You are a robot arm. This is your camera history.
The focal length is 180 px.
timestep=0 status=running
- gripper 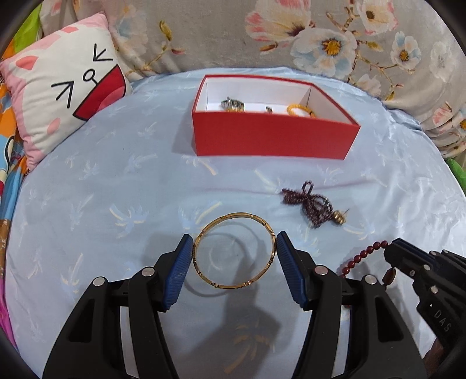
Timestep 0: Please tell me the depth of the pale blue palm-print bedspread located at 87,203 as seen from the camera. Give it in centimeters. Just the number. 17.2
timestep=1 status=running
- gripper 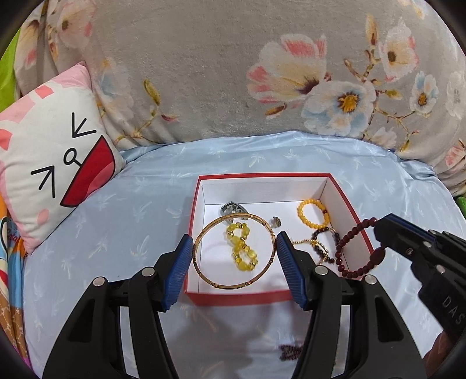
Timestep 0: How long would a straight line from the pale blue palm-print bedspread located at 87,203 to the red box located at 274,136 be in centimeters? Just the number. 25.4
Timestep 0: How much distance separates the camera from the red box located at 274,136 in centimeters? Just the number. 21.3
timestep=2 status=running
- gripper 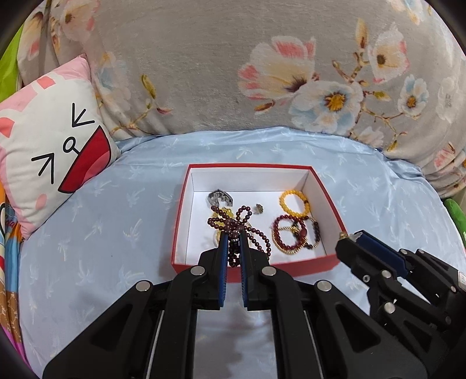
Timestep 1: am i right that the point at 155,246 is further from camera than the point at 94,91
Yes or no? no
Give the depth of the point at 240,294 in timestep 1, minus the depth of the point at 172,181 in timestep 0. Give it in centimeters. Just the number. -5.6
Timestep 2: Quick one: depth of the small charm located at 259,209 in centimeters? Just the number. 31.3
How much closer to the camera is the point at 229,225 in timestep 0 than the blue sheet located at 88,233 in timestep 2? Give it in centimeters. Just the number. 7.7
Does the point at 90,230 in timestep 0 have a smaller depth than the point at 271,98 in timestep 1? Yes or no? yes
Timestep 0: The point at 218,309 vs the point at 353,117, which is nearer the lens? point at 218,309
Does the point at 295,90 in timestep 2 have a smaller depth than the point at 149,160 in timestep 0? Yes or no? no
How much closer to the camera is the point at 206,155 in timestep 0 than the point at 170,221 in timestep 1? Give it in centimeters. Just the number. 6.1
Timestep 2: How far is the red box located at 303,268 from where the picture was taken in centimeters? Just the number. 20.3
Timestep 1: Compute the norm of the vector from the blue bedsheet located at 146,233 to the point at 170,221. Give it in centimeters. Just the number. 4.9
